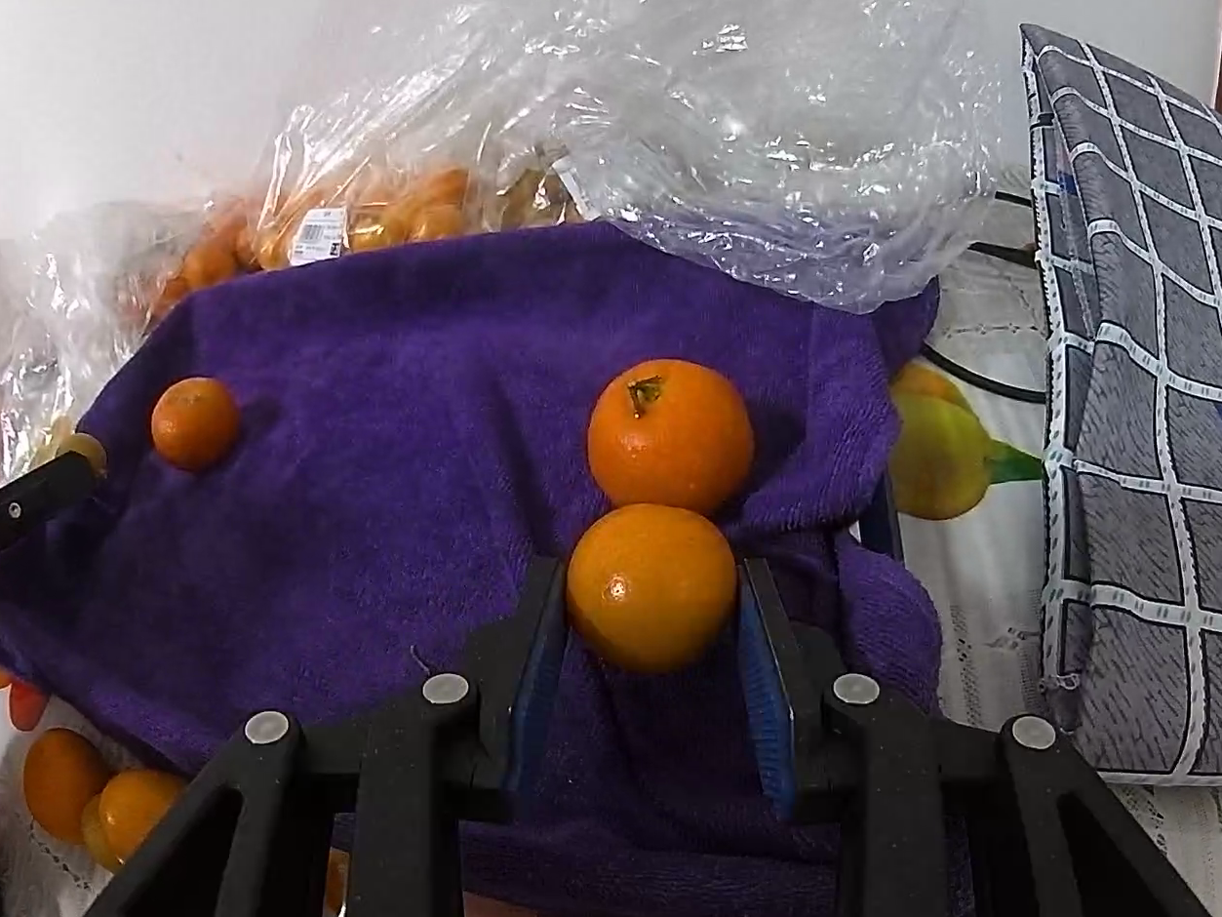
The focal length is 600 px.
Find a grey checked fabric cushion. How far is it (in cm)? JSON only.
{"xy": [1139, 288], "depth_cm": 14.4}
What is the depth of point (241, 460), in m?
0.203
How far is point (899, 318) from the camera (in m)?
0.176
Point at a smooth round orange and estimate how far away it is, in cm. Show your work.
Position in the image: (668, 438)
Endpoints: (589, 427), (753, 443)
Span in the image = sqrt((753 - 589)**2 + (443 - 427)**2) = 165 px
Actual span ~ 4.1 cm
Depth = focal length * actual span / span in the image = 600 * 4.1 / 165 = 14.9 cm
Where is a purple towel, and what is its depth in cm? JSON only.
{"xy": [413, 389], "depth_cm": 21.6}
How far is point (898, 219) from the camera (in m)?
0.174
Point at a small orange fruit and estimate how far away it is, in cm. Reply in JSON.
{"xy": [191, 420], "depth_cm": 18.9}
